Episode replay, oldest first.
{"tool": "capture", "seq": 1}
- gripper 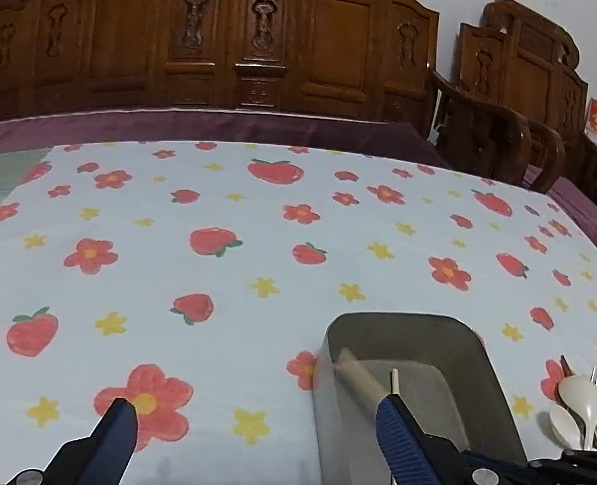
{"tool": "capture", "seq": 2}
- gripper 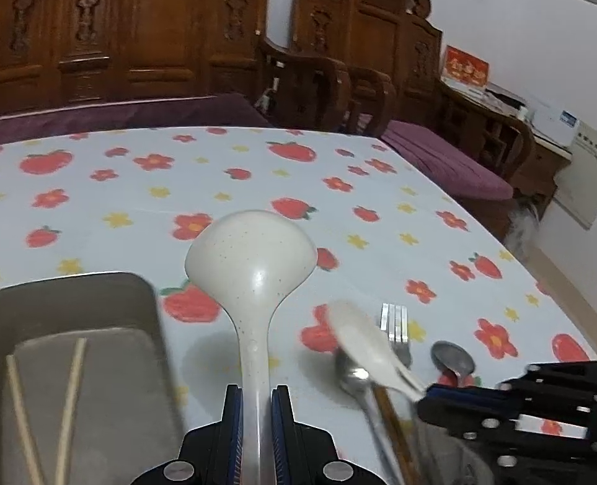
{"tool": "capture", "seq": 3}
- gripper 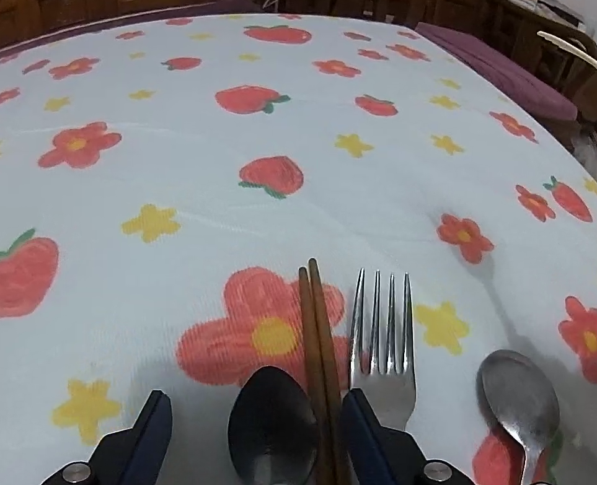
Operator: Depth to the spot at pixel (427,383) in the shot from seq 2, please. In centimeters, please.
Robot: Roughly 28.7 centimeters
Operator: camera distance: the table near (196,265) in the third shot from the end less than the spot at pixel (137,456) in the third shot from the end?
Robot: No
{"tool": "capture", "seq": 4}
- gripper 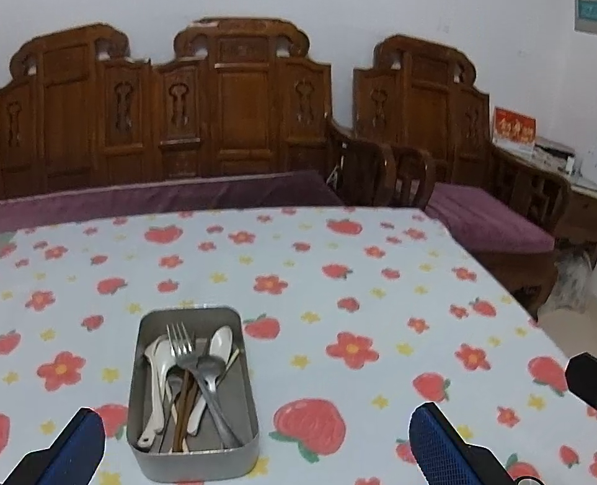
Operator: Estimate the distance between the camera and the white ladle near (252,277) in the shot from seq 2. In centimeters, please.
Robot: Roughly 13.9 centimeters
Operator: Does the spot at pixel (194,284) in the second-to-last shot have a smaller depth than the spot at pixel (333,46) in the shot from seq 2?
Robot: Yes
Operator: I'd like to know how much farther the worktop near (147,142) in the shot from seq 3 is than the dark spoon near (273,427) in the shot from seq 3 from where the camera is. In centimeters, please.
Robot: Roughly 11.5 centimeters
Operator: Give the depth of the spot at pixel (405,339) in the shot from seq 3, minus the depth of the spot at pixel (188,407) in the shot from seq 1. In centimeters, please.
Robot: -8.6 centimeters
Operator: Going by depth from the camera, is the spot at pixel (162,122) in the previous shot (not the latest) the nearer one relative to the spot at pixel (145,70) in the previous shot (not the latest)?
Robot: Yes
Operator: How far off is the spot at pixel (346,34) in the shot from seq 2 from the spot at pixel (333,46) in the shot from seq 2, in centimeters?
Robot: Roughly 7.6 centimeters
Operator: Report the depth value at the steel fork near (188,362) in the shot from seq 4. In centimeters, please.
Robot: Roughly 41.5 centimeters
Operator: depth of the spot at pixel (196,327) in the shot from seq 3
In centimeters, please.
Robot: Roughly 14.0 centimeters
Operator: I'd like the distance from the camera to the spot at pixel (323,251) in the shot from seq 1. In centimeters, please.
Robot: Roughly 40.2 centimeters
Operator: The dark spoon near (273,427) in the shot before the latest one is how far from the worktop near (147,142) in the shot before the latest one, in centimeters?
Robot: Roughly 18.7 centimeters
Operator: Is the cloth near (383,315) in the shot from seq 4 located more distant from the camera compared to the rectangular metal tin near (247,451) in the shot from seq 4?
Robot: Yes
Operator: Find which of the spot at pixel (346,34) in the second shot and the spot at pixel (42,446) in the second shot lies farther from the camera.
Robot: The spot at pixel (346,34) in the second shot
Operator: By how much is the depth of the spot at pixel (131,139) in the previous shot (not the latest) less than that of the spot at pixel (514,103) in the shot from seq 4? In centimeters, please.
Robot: 141.8 centimeters
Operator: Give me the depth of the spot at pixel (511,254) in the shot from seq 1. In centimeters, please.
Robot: Roughly 48.1 centimeters
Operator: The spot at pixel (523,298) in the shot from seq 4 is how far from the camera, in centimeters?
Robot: Roughly 132.9 centimeters
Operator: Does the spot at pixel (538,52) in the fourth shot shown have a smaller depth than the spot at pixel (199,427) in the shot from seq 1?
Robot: No
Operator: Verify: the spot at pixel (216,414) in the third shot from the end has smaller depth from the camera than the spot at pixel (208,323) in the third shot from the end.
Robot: Yes
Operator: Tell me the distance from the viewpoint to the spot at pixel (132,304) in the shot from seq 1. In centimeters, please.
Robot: Roughly 30.0 centimeters
